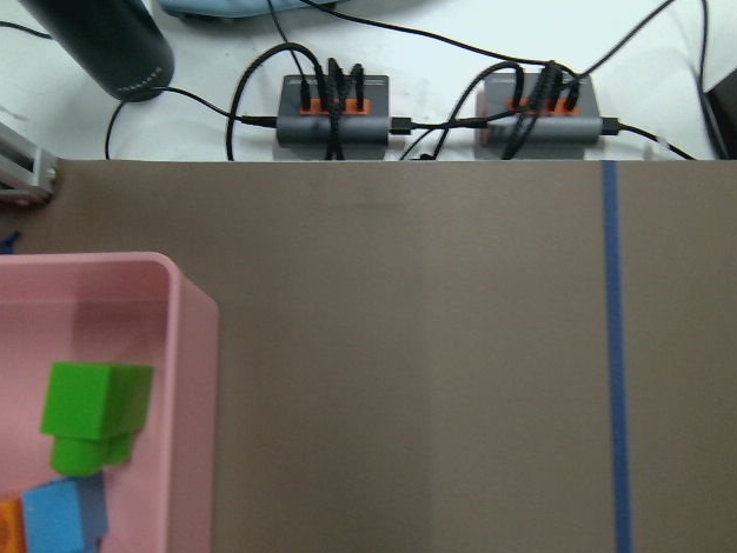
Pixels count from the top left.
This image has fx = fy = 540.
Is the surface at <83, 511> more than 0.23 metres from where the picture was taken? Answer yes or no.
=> yes
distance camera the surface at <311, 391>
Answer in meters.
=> 0.346 metres
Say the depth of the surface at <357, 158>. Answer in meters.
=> 0.469 metres
